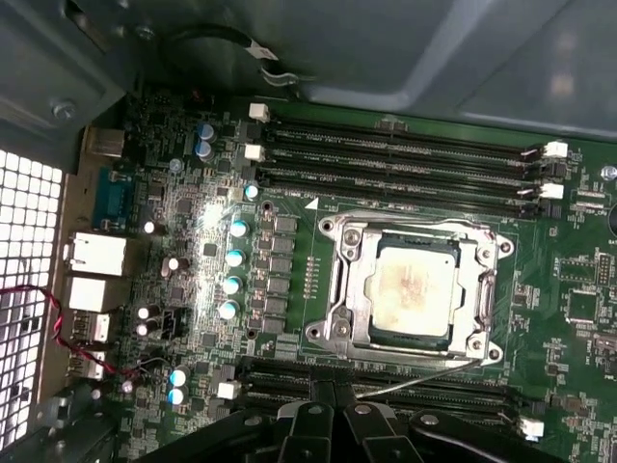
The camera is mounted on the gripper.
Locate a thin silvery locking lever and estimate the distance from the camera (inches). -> (424,379), 7.6in
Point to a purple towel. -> I don't see a purple towel.
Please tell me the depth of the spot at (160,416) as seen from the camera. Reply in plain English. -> 7.6in, roughly.
